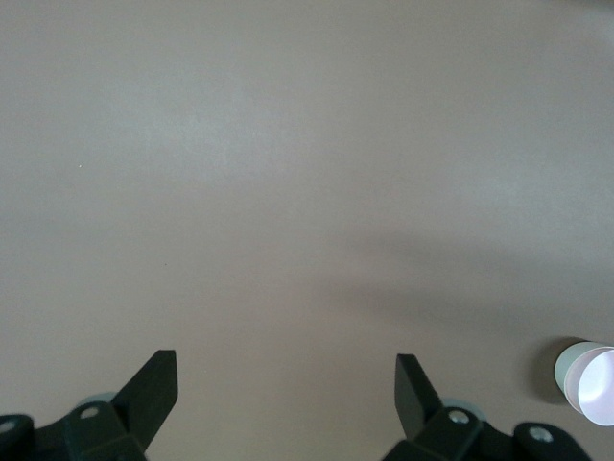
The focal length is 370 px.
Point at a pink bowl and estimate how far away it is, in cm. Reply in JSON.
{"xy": [597, 386], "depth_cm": 55.7}
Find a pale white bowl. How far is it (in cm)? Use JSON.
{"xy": [569, 366], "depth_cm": 57.4}
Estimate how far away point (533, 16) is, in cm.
54.2
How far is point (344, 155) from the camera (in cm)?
57.7
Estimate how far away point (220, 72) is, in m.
0.56
